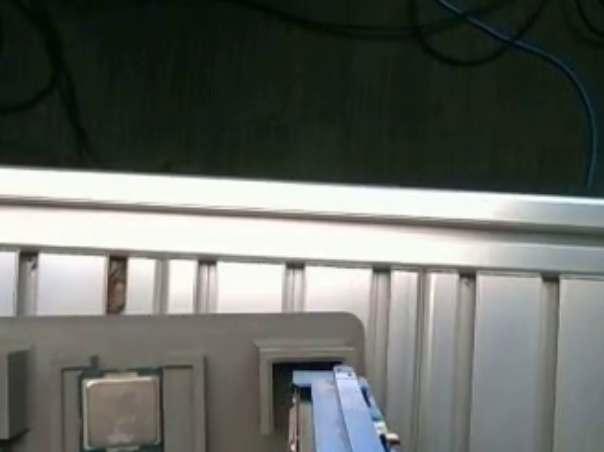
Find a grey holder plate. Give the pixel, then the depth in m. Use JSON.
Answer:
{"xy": [221, 356], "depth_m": 0.319}

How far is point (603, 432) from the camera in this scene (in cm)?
33.1

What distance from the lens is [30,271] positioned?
33.0cm

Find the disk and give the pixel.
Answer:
[347,436]

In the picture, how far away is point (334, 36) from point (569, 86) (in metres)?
0.39

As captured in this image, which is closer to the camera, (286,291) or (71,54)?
(286,291)

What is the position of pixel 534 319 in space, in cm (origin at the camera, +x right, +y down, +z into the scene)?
(10.8, 4.4, 33.6)

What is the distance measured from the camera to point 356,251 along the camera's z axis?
1.101ft

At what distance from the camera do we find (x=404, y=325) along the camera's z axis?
1.092 feet

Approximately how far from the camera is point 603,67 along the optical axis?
122.4 centimetres

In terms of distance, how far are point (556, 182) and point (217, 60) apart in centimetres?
58.1

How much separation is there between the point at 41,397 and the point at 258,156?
89.5cm

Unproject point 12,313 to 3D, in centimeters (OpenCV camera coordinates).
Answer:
(-12.8, 3.9, 32.3)

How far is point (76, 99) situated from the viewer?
1181 millimetres

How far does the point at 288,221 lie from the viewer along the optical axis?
1.102 feet

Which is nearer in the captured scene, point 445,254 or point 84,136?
point 445,254

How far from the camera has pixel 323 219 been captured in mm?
337

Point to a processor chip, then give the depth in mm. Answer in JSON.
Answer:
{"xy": [121, 412], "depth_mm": 306}

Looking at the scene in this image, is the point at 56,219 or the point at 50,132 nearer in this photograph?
the point at 56,219

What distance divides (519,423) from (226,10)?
1.00 metres
